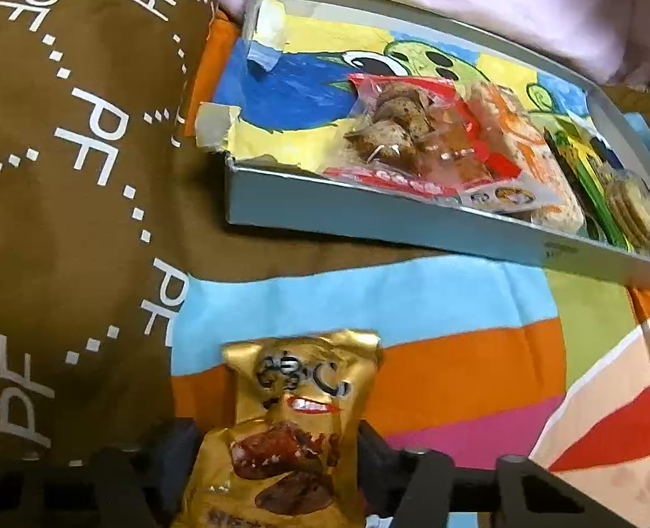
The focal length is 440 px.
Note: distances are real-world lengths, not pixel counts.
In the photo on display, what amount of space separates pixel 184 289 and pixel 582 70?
18.28 inches

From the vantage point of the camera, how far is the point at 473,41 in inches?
14.24

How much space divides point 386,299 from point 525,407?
0.283 ft

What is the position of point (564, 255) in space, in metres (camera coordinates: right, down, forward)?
(0.130, -0.008, 0.216)

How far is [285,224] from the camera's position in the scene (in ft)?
0.66

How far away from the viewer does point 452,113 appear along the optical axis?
0.850 ft

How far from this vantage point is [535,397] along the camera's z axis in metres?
0.20

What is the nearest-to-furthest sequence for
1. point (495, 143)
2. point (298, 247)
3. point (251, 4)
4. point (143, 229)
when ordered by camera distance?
point (143, 229)
point (298, 247)
point (495, 143)
point (251, 4)

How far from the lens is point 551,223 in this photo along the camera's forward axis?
212 mm

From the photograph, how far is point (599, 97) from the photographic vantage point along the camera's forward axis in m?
0.38

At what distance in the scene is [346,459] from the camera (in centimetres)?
12.8

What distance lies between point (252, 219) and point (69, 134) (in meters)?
0.09

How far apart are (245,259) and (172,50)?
110 millimetres

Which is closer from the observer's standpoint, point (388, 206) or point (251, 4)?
point (388, 206)

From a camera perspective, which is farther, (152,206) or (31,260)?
(152,206)

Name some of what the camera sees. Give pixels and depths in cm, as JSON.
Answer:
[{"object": "gold snack packet", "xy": [286, 451], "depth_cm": 12.6}, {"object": "grey tray", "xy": [387, 225], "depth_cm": 20.1}]

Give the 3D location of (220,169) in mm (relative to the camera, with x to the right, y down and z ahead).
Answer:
(-51, -48, 216)

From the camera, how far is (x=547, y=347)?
208mm
